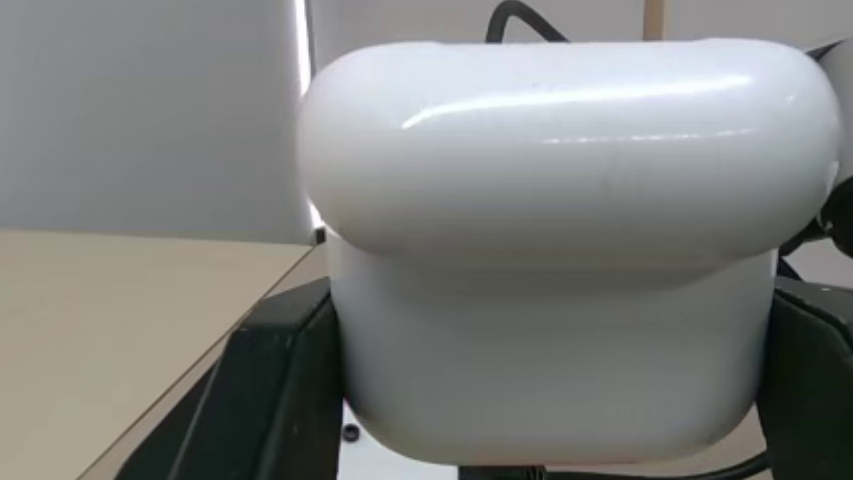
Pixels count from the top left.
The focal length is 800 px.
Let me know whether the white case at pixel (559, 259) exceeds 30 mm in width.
yes
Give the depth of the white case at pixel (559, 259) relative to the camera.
About 78 mm from the camera.
